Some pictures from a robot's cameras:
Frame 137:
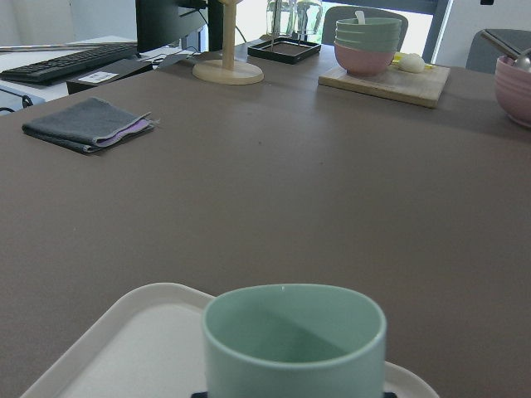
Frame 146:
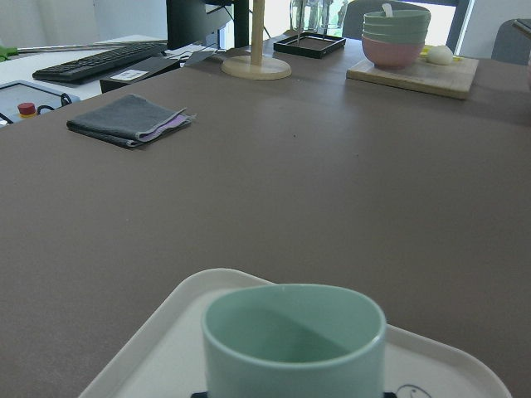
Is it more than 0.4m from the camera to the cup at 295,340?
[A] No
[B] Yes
A

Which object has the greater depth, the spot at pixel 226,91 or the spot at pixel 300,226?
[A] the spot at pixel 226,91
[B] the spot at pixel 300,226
A

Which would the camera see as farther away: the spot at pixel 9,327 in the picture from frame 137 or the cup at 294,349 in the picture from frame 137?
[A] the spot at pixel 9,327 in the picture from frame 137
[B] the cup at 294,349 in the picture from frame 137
A

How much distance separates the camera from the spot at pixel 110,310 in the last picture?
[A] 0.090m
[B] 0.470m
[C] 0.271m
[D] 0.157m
C

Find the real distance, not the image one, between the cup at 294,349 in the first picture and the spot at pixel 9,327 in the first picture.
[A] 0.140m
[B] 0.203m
B

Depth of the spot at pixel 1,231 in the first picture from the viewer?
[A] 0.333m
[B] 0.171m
A

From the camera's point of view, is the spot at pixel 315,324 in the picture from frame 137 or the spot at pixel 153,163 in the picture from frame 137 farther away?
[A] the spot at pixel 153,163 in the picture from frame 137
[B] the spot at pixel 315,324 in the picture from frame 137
A

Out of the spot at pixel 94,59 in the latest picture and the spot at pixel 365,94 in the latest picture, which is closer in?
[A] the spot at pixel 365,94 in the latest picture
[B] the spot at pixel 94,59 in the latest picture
A

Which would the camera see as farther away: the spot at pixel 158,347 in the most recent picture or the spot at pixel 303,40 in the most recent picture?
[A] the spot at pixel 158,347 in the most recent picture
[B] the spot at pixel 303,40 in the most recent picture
B

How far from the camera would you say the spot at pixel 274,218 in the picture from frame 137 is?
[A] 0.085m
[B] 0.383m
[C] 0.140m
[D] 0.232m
B

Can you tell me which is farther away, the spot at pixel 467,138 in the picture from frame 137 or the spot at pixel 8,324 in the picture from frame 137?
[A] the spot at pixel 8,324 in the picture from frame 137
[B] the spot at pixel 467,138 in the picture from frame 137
B

